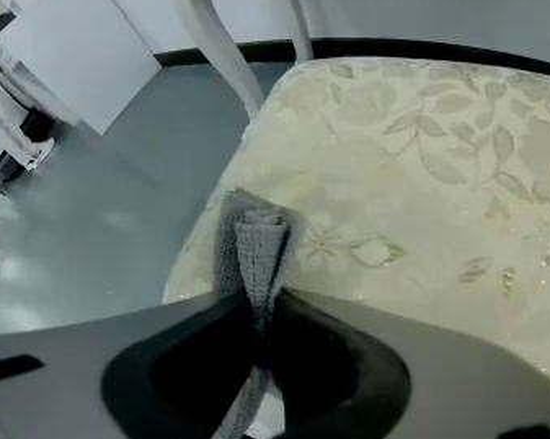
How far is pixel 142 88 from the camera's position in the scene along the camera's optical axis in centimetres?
123.5

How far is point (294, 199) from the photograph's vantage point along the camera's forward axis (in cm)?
14.1

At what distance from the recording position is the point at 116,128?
118.1 centimetres

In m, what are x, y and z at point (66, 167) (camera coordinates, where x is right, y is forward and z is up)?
(-1.330, 1.259, 0.273)

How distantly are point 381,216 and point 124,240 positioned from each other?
39.18 inches

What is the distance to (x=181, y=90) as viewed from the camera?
1.089 m

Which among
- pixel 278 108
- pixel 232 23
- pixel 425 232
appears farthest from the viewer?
pixel 232 23

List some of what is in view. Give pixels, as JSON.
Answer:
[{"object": "grey cloth", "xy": [258, 237]}]

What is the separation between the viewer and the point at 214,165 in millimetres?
858

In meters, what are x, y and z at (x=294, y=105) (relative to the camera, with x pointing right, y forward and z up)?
(0.015, 0.170, 0.085)

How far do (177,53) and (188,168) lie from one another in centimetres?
77.0

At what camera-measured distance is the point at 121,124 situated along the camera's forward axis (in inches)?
46.15

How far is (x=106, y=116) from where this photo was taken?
114.4cm

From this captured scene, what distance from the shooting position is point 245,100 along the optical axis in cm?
57.4

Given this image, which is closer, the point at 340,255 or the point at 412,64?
the point at 340,255

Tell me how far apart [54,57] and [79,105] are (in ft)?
0.915

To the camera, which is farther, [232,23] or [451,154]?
[232,23]

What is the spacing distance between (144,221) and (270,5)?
93.0 centimetres
